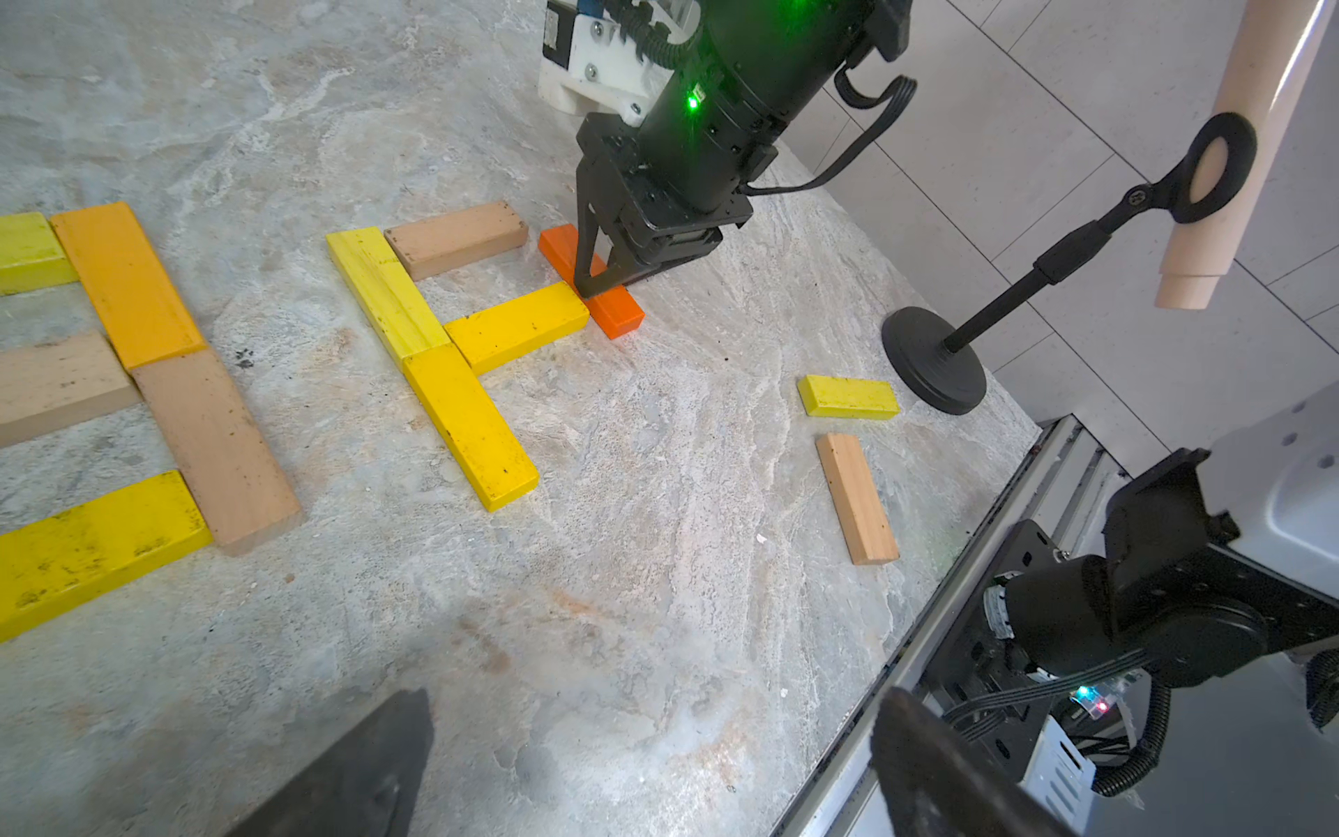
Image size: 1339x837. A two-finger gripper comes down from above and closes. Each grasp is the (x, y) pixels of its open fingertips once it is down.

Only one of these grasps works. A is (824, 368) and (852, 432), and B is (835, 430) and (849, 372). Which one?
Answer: A

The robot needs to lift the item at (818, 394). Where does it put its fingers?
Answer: [[836, 372], [859, 428]]

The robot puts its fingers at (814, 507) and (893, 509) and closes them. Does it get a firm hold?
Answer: Yes

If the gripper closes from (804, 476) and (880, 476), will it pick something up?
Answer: Yes

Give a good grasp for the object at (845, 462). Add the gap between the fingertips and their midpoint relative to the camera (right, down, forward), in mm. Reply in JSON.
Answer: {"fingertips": [[811, 495], [880, 478]], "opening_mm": 73, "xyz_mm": [143, 33, 339]}

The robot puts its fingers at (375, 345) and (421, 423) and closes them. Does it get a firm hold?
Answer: No

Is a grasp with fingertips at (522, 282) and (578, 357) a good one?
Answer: Yes

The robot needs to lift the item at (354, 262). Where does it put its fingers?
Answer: [[487, 303], [537, 366]]

